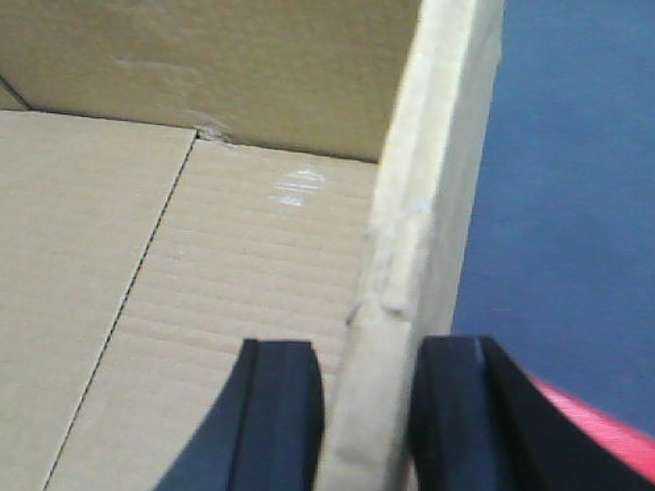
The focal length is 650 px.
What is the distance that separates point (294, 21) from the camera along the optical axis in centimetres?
25.7

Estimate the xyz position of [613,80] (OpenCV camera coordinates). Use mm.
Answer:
(265, -153, 588)

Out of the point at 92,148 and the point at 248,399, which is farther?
the point at 92,148

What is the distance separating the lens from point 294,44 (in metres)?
0.267

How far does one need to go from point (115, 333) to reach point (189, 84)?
0.136 meters

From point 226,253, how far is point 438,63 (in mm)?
238

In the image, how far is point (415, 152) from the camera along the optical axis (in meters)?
0.107

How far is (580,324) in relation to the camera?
1.559 feet

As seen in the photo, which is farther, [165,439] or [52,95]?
[52,95]

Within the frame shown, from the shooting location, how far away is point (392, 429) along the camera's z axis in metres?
0.092

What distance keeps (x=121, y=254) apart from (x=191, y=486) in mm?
281

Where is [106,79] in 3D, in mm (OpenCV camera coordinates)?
(-116, -88, 347)

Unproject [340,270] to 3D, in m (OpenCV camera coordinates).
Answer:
(0.006, 0.012, 0.311)

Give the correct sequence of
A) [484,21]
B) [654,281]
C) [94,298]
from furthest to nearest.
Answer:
[654,281], [94,298], [484,21]

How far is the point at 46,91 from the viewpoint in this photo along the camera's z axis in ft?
1.194

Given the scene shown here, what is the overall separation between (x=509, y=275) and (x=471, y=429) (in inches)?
15.91

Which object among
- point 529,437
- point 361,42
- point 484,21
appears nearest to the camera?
point 529,437

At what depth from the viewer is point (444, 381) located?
0.304 ft

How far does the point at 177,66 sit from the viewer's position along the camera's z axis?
0.336 meters

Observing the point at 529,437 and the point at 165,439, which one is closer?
the point at 529,437

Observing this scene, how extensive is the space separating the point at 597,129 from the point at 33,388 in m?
0.477

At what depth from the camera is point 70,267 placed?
13.24 inches

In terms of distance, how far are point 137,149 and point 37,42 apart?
77mm
